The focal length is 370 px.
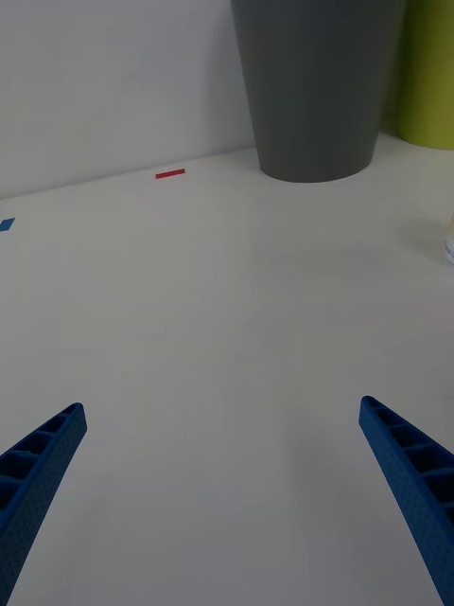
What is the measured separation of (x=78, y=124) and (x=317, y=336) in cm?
49.0

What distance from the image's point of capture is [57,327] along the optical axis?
0.332 meters

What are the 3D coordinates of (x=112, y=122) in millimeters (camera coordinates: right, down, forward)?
(-169, -272, 552)

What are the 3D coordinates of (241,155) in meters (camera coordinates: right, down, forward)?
(0.026, -0.236, 0.586)

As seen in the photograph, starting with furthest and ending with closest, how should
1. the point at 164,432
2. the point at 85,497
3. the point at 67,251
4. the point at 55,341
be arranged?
the point at 67,251
the point at 55,341
the point at 164,432
the point at 85,497

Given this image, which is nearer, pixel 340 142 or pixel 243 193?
pixel 340 142

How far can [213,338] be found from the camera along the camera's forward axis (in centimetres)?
29.2

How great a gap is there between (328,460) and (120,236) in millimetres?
346

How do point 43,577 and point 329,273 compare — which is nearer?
point 43,577

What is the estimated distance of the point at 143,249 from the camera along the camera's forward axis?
16.28 inches

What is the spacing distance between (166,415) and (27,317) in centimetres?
19.5

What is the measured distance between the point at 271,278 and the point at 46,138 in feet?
1.441

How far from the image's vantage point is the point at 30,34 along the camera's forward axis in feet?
1.558

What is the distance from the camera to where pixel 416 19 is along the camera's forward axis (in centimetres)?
43.8

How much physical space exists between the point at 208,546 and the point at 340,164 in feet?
1.426

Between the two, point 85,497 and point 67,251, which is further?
point 67,251

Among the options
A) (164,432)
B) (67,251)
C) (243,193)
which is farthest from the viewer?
(243,193)

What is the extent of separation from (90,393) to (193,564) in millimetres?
137

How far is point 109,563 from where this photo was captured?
7.01 inches

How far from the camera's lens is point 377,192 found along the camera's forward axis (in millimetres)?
435

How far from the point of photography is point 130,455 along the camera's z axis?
0.728 feet

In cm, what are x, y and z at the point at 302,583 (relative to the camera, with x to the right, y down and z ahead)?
(3.4, 12.2, 16.1)

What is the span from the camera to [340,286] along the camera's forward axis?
0.319m
